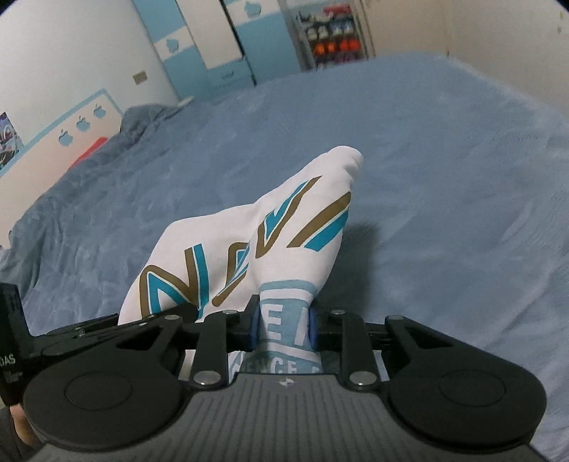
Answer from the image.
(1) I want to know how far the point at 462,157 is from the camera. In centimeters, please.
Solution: approx. 36.0 centimeters
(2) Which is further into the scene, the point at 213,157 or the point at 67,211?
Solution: the point at 67,211
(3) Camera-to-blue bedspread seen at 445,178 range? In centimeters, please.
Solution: approx. 34.7 centimeters
